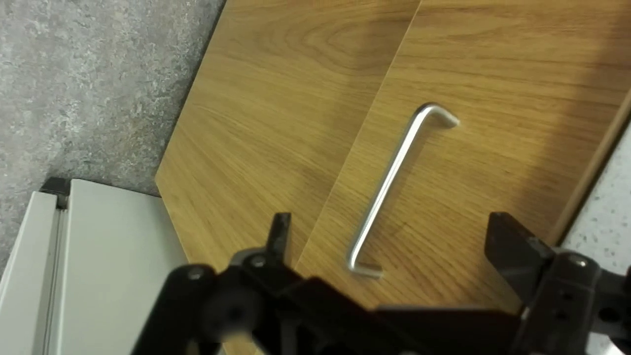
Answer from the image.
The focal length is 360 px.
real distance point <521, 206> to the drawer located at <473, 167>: 0.034 m
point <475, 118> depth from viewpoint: 0.208 m
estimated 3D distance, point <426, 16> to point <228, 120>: 0.350 m
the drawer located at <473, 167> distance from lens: 0.200 m
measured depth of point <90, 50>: 0.753 m
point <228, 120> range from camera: 0.539 m
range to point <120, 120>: 0.826 m
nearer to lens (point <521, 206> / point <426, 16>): point <521, 206>
